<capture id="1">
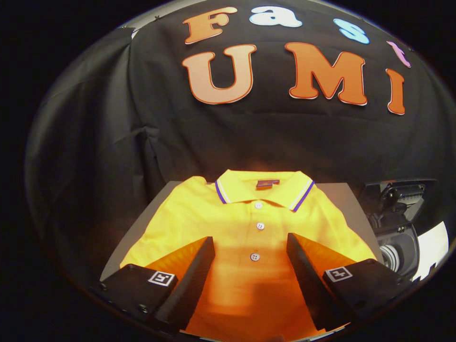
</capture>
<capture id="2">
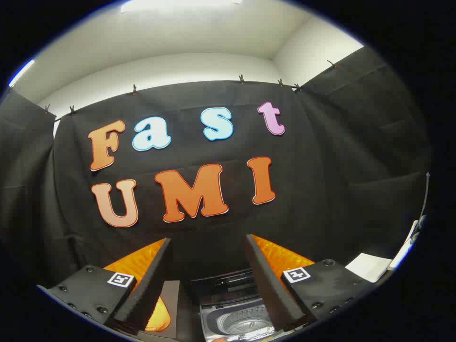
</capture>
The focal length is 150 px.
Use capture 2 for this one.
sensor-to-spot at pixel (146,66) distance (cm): 96.9
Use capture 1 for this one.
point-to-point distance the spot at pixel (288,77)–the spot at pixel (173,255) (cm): 68.3
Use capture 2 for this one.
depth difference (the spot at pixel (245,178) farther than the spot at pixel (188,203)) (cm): 12.5
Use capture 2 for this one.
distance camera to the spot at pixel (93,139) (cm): 68.6
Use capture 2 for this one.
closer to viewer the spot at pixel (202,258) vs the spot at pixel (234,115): spot at pixel (202,258)
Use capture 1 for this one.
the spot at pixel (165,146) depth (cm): 77.7
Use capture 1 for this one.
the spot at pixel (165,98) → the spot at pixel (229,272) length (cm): 79.3
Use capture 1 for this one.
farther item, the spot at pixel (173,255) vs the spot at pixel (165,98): spot at pixel (165,98)
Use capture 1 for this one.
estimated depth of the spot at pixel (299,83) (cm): 46.4
